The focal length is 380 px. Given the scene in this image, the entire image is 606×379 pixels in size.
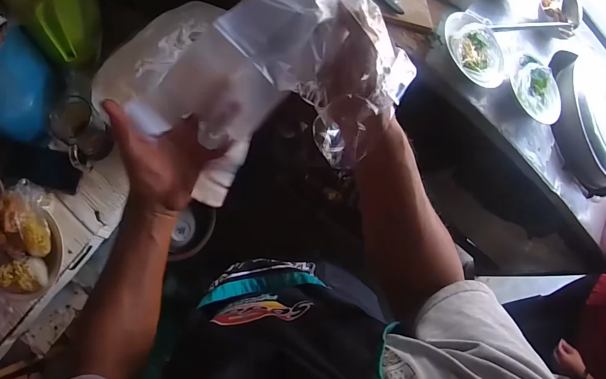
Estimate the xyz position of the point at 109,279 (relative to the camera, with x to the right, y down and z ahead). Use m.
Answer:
(-0.213, 0.107, 0.382)

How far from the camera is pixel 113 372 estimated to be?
364 millimetres

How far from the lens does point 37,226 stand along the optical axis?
0.468 m

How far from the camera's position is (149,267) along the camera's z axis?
1.312 ft

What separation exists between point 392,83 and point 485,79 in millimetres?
549

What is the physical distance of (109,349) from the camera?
0.367 m

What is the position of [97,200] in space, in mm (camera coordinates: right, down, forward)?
(-347, 24, 581)

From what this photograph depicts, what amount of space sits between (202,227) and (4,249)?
812 mm

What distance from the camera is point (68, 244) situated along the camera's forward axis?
1.859ft

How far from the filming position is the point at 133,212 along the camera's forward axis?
38.9 centimetres

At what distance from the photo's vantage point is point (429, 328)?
0.325 metres

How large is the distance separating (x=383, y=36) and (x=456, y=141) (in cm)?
63.0

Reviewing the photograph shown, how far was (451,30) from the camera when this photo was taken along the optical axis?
717mm

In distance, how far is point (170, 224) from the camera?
16.36 inches

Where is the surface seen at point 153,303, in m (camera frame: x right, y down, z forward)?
(-0.168, 0.137, 0.408)
